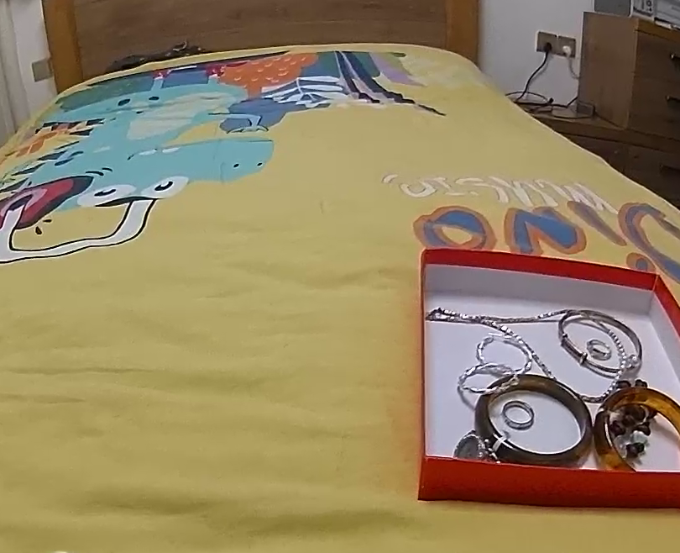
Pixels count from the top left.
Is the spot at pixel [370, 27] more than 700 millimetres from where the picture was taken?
Yes.

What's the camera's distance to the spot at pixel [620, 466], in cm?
24.9 centimetres.

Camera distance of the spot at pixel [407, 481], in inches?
9.9 inches.

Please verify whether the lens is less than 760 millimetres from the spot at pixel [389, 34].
No.

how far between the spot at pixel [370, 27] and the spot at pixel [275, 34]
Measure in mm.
330 millimetres.

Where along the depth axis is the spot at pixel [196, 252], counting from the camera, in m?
0.481 metres.

